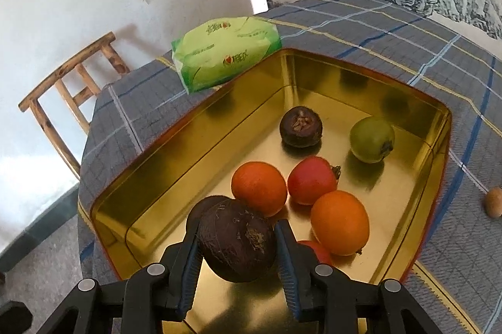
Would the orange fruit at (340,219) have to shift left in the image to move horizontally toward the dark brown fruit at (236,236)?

yes

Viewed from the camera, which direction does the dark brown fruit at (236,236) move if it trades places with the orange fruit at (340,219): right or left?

right

